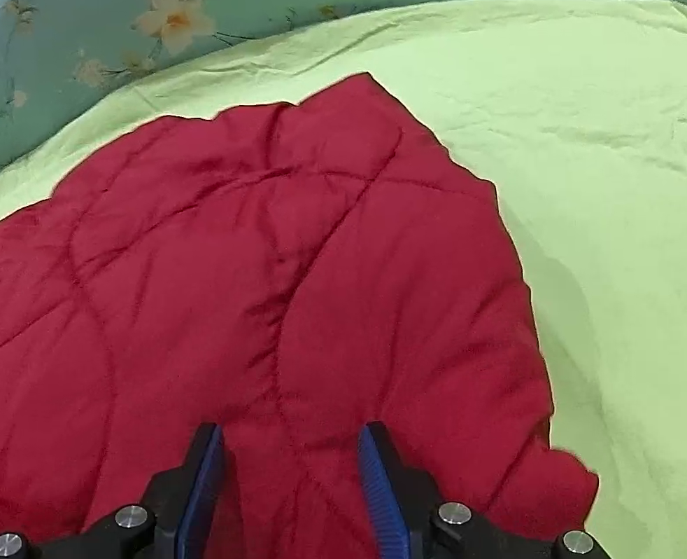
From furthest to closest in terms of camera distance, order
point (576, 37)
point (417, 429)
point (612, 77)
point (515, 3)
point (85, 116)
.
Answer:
point (85, 116)
point (515, 3)
point (576, 37)
point (612, 77)
point (417, 429)

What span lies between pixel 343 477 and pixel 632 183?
0.781 ft

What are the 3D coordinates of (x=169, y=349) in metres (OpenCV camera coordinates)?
(-0.063, 0.025, 0.145)

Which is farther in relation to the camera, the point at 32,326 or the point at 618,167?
the point at 618,167

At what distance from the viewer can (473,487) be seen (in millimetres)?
99

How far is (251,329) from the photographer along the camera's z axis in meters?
0.145

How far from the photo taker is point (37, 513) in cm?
11.6

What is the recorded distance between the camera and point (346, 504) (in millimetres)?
108

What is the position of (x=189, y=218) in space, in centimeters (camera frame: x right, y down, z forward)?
(-7.2, -3.0, 19.3)

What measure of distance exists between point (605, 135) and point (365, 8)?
1.269ft

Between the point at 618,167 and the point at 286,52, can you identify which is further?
the point at 286,52

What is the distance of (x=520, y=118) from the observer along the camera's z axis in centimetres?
29.8

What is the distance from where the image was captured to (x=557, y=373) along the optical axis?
150mm

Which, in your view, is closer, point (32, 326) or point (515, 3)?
point (32, 326)

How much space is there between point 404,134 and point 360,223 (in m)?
0.070

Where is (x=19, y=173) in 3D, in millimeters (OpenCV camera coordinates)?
(-532, -195, 554)

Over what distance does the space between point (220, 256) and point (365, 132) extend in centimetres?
10.0

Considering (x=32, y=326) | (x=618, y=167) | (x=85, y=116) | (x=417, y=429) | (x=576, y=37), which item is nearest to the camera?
(x=417, y=429)

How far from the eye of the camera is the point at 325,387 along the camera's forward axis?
0.131 m

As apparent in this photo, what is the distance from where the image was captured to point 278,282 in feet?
0.511

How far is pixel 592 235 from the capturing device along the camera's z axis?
0.645ft

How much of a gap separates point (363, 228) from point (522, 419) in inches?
3.59

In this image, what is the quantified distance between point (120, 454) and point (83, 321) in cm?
6.7
